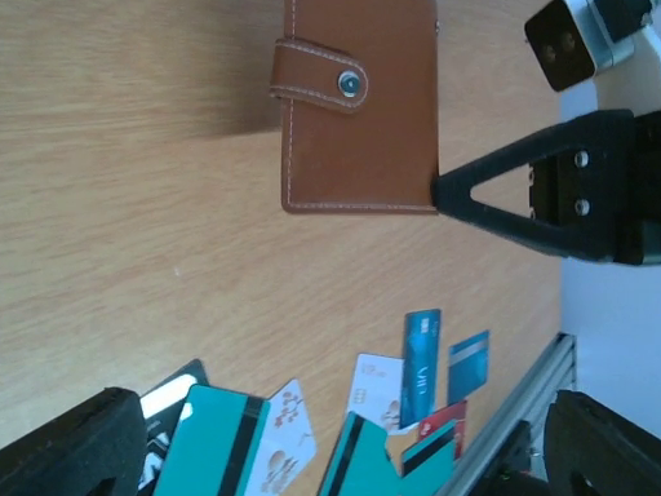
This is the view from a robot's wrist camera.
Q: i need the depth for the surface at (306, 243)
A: Somewhere near 27.9 centimeters.
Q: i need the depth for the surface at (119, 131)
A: About 19.3 centimeters.
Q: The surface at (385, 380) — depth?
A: Somewhere near 35.0 centimeters.
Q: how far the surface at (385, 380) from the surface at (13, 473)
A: Roughly 30.1 centimeters.
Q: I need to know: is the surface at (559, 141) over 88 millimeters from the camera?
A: Yes
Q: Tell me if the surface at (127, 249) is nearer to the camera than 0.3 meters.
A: Yes
